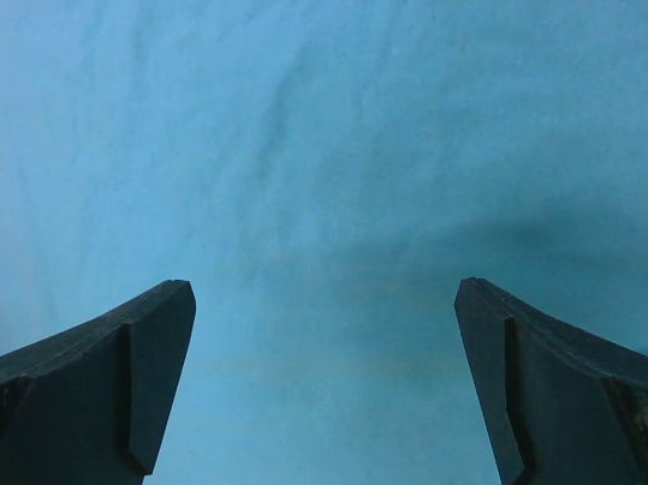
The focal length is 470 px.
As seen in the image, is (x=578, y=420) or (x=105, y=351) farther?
(x=105, y=351)

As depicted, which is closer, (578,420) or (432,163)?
(578,420)

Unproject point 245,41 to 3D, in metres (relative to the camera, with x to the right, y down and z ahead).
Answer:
(-0.035, -0.090, 0.209)

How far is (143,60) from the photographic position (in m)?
0.24

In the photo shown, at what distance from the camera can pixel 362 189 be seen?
19.5cm

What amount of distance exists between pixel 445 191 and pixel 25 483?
5.93 inches

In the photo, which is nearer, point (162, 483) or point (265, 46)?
point (265, 46)

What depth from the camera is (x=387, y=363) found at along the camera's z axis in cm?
20.3

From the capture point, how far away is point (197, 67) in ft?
0.73

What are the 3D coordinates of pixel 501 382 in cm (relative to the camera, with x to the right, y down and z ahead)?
(4.2, 3.3, 11.1)

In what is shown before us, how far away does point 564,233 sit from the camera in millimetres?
162

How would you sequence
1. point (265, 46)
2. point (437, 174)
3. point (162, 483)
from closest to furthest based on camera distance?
point (437, 174) → point (265, 46) → point (162, 483)

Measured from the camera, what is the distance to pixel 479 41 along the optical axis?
0.539 feet

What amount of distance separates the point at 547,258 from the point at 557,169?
1.25 inches

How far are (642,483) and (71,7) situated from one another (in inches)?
12.14

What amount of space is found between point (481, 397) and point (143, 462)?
88mm

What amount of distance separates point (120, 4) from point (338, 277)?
178 mm

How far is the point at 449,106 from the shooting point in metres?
0.17

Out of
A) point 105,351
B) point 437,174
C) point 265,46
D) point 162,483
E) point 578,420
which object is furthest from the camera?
point 162,483

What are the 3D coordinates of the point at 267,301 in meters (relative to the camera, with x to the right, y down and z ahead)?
(-0.027, 0.028, 0.227)

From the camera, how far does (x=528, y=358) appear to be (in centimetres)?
9.5

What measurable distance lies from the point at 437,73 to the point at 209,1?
11.3 centimetres

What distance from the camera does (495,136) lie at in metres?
0.17
